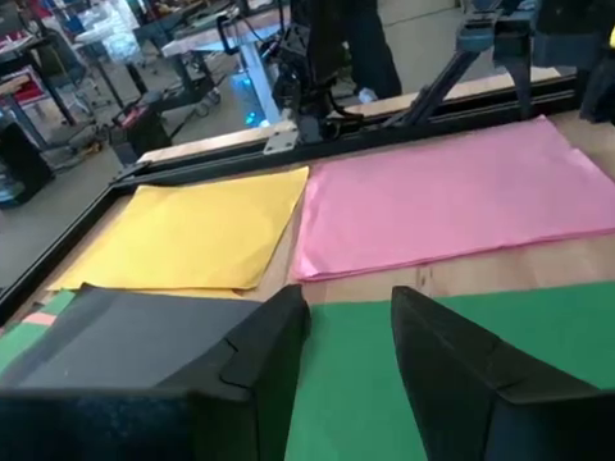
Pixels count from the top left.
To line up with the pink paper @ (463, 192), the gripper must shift right.
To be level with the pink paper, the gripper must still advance 34.8 centimeters.
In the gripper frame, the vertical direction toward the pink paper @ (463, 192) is down.
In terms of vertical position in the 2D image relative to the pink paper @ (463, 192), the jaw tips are further down.
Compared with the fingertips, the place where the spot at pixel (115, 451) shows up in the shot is lower.
